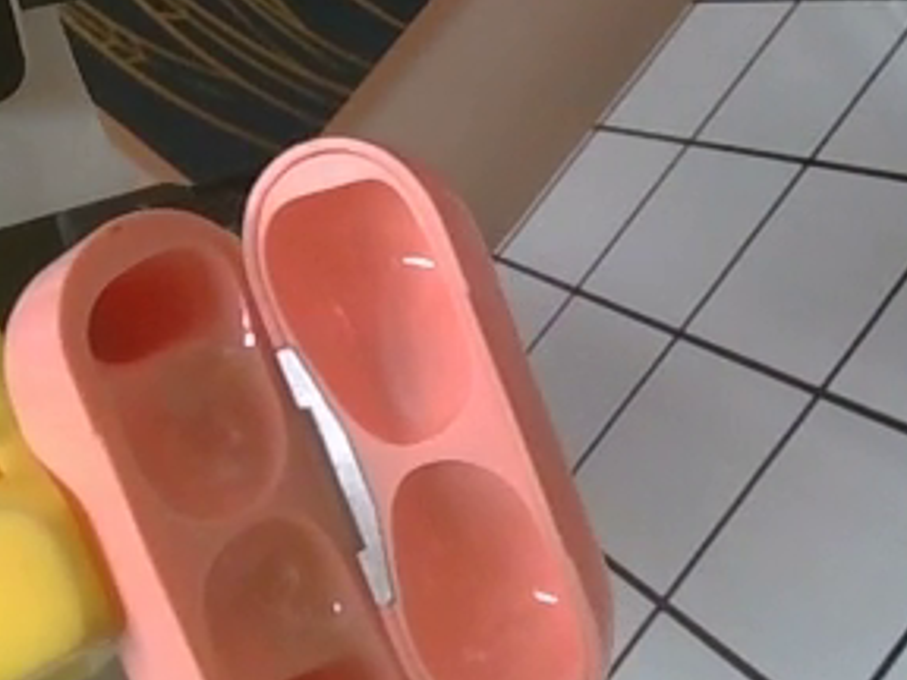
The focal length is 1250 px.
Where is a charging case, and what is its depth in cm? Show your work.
Position in the image: (294, 429)
Edge pixels: (108, 571), (540, 397)
Span in the image = √((540 − 108)² + (571 − 397)²) = 466 px
Physical span ≈ 4.4 cm
Distance = focal length × physical span / span in the image = 1250 × 4.4 / 466 = 11.8 cm
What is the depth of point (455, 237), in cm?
11.2
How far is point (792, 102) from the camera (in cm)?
61.4
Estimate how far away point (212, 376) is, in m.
0.120
